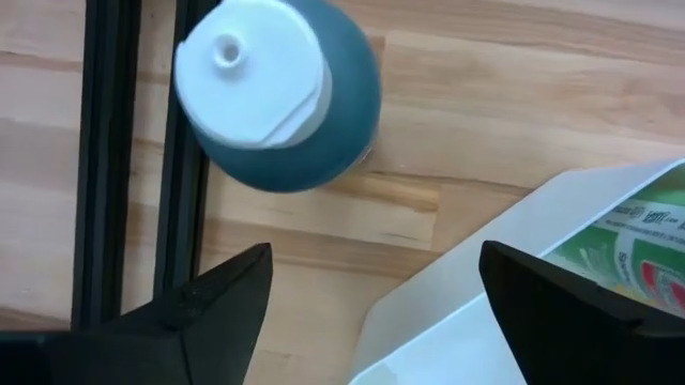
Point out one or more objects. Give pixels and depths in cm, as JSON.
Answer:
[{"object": "black frame rail", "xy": [108, 160], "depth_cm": 21.2}, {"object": "white cap", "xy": [280, 94], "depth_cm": 6.2}]

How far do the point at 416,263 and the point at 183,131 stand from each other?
0.167 m

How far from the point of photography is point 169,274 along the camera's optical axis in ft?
0.708

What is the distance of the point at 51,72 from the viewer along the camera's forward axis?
22.7 centimetres

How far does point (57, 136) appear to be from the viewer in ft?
0.761

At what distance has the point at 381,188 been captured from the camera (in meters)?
0.223

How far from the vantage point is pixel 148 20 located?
22.0 centimetres

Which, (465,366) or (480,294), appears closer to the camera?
(480,294)

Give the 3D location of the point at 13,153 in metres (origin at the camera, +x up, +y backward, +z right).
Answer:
(0.029, -0.235, -0.227)

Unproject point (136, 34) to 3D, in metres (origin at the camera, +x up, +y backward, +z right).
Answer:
(0.103, -0.218, -0.133)

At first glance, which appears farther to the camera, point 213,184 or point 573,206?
point 213,184

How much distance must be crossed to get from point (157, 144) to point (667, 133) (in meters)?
0.320

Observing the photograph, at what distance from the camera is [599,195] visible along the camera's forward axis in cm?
14.7

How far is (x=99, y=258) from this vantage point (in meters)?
0.220

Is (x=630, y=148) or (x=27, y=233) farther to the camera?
(x=27, y=233)

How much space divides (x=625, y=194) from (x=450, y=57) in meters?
0.123

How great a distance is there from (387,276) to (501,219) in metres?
0.079

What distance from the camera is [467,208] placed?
0.722 ft
